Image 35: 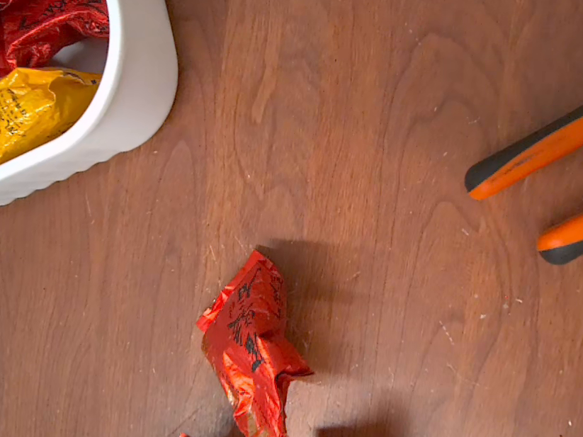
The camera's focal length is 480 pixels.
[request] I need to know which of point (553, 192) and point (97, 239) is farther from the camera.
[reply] Point (97, 239).
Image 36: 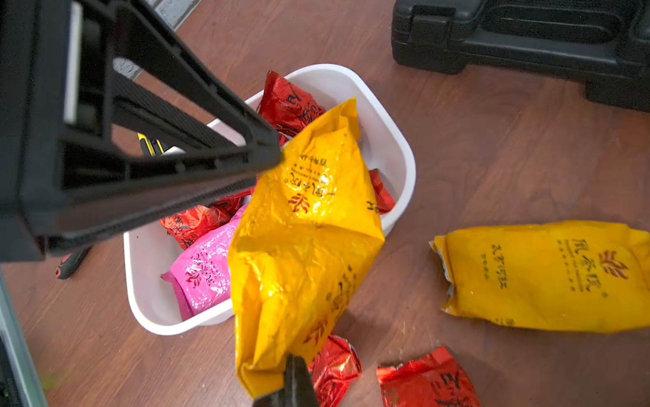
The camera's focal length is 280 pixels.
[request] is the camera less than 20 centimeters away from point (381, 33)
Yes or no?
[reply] No.
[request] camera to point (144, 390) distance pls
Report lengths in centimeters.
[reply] Roughly 23.9 centimeters.
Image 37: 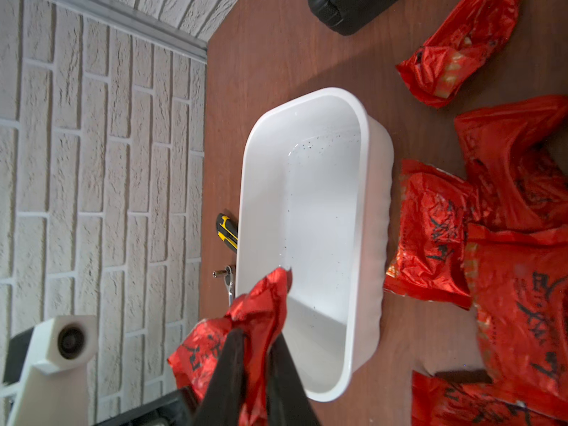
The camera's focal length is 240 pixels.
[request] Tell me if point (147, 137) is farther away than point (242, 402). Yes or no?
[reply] Yes.
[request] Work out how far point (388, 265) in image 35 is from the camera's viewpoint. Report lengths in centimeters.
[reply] Roughly 22.8 centimeters.
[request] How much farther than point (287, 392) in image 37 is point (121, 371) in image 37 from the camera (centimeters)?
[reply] Roughly 44.1 centimeters.
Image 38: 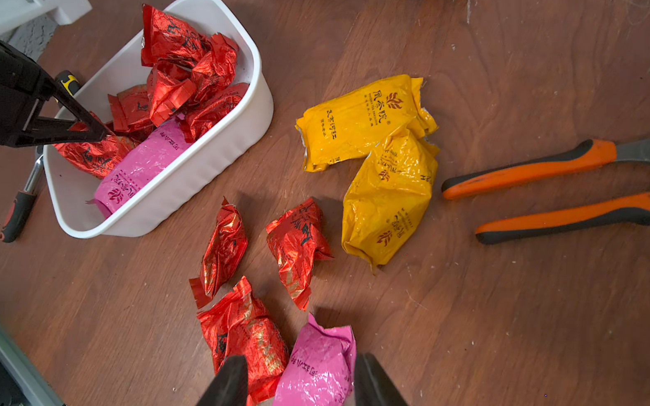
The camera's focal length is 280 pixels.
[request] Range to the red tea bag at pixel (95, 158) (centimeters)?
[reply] Roughly 28.3 centimeters.
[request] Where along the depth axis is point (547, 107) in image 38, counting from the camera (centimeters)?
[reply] Roughly 23.8 centimeters.
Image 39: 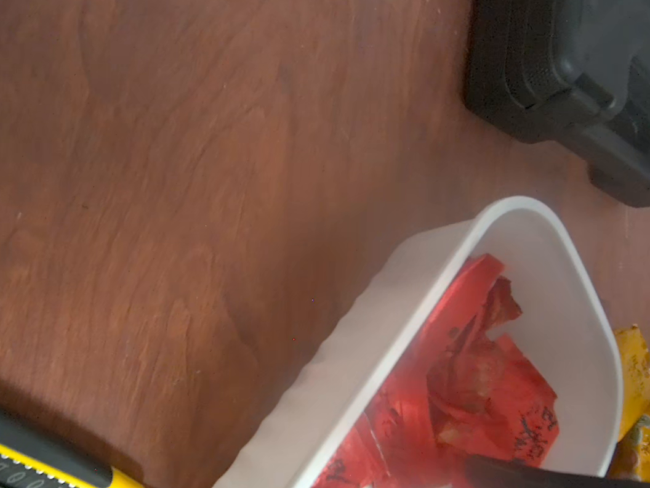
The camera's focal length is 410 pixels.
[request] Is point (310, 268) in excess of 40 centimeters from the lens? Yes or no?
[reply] No.
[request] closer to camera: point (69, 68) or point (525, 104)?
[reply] Point (69, 68).
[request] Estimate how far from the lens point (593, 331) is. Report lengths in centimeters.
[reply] Roughly 25.0 centimeters.
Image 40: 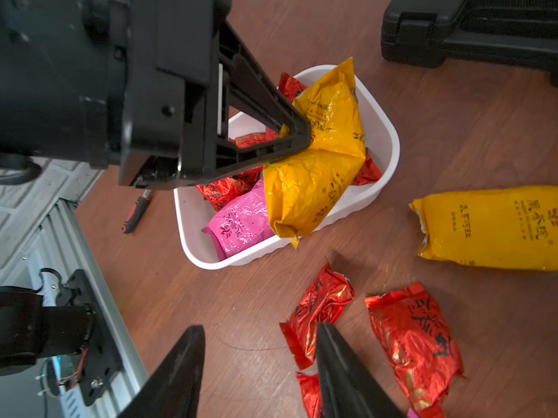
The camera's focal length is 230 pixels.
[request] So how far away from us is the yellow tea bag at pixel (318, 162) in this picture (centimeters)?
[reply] Roughly 14.0 centimeters.
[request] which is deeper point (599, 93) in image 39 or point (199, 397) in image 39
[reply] Point (599, 93) in image 39.
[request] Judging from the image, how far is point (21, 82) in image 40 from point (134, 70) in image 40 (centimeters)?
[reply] Roughly 3.5 centimeters.
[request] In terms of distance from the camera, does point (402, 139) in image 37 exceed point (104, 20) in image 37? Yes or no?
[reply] No.
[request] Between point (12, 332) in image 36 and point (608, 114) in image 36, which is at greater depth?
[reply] Point (12, 332) in image 36.
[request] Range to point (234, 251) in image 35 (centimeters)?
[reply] Roughly 25.9 centimeters.
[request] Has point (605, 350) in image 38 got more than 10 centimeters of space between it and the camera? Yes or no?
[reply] Yes.
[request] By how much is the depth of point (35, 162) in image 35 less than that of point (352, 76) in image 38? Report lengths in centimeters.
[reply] 6.5 centimeters.
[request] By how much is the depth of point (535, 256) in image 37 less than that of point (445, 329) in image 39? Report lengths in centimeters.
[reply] 7.4 centimeters.
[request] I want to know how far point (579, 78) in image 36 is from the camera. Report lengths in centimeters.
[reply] Roughly 24.1 centimeters.
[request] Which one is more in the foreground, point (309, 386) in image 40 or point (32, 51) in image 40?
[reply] Point (32, 51) in image 40.
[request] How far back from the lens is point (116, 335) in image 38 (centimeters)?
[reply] Roughly 27.3 centimeters.
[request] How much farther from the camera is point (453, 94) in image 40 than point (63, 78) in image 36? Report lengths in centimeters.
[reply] 21.2 centimeters.
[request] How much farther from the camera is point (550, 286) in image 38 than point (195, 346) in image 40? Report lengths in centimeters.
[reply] 12.3 centimeters.
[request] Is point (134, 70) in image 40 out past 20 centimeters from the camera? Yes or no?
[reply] No.
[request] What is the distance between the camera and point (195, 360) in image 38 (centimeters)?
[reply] Roughly 24.6 centimeters.
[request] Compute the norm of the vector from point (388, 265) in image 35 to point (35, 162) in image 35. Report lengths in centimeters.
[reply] Roughly 16.6 centimeters.
